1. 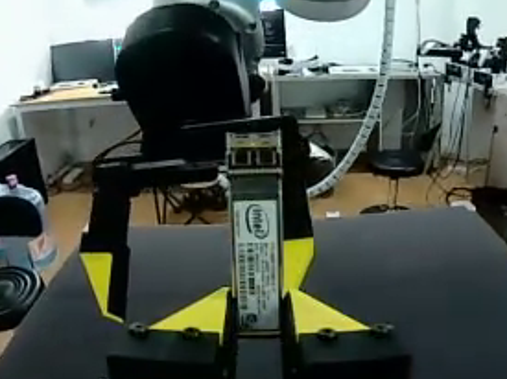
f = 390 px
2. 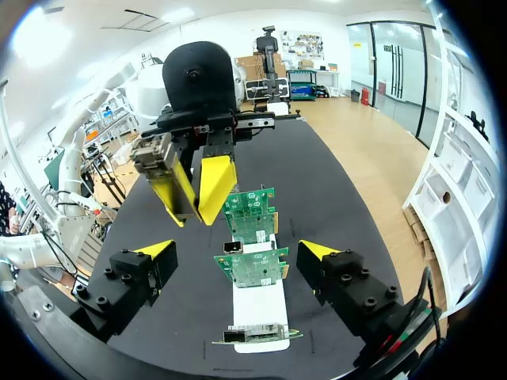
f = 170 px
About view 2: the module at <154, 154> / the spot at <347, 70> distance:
481 cm
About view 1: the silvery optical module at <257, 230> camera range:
10 cm
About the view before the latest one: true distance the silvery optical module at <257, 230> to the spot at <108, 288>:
13 cm
